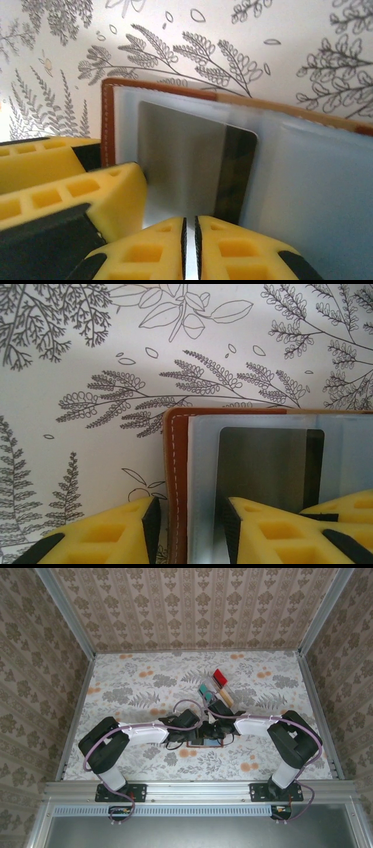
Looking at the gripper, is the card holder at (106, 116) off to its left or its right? Left.
